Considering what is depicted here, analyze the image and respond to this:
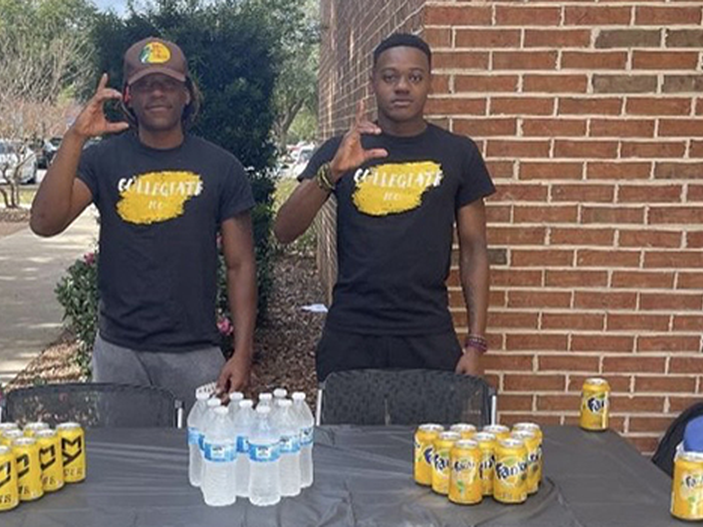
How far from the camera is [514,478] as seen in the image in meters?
2.20

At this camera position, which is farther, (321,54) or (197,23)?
(321,54)

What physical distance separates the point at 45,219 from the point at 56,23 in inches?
1286

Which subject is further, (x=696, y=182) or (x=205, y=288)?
(x=696, y=182)

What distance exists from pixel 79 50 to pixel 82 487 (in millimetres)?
18578

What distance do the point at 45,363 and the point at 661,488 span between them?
4.90 m

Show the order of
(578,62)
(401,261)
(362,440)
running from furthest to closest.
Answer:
1. (578,62)
2. (401,261)
3. (362,440)

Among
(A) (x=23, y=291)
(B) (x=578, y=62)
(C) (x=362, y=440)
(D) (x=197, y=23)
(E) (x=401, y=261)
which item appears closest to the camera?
(C) (x=362, y=440)

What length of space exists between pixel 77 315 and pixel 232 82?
2.14m

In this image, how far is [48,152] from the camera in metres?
23.9

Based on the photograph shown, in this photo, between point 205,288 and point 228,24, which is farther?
point 228,24

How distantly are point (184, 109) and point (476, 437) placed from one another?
1.53m

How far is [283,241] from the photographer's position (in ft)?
10.8

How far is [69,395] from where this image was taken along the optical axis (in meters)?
2.85

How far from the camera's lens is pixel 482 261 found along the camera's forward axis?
3.30 m

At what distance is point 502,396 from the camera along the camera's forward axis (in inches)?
154

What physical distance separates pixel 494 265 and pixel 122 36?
13.9 feet

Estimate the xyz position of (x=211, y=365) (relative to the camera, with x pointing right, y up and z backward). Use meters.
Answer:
(-0.48, -0.35, -3.13)

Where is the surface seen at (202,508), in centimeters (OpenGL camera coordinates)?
(-35, -57, -213)

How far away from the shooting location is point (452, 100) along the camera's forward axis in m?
3.70

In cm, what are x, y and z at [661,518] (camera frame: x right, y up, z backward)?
(71, -59, -219)

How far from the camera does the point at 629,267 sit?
12.7 ft

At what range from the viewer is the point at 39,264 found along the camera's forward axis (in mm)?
11175
